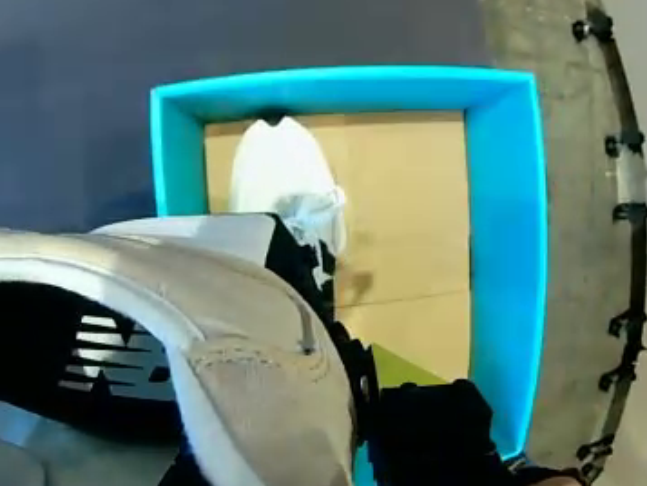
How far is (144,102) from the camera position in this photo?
0.37 m

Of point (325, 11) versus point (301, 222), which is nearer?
point (301, 222)

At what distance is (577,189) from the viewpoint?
1.24 meters

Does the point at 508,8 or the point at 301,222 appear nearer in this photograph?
the point at 301,222

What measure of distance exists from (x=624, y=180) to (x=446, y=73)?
1.58 m

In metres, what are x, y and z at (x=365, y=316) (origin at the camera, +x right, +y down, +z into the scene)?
(0.046, 0.083, 0.422)

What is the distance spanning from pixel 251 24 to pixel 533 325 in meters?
0.42

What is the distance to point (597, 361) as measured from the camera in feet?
4.63

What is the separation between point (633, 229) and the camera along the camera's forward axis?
1.31 metres

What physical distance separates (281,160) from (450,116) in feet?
0.65

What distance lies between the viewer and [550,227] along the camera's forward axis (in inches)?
49.37

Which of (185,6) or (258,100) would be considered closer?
(258,100)

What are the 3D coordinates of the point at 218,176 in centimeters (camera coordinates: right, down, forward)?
(-10.8, -6.6, 37.7)

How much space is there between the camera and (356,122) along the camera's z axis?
383mm

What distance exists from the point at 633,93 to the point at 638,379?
1340 millimetres

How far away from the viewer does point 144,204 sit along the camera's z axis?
1.266 ft

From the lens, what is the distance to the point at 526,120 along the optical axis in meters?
0.27
